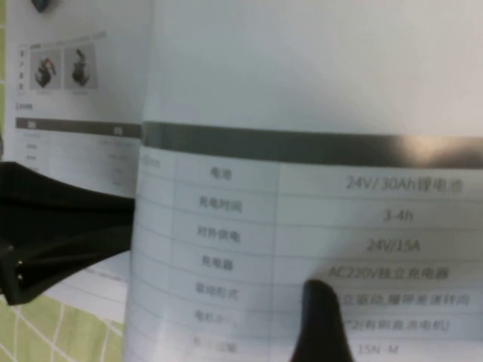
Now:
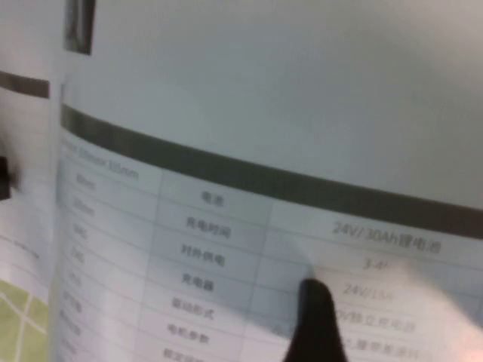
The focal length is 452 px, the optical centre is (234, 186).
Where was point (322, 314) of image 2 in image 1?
on the gripper
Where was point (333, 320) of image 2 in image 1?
on the gripper
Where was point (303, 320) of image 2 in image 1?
on the gripper
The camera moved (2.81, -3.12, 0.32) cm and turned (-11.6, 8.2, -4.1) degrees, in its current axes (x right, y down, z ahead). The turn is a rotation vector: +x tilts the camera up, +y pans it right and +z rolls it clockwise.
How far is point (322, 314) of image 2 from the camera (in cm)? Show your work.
In image 1: it moves with the camera, so can't triangulate
Depth by eye ~ 9.6 cm
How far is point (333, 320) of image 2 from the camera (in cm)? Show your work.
In image 1: it moves with the camera, so can't triangulate
Depth by eye ~ 9.4 cm
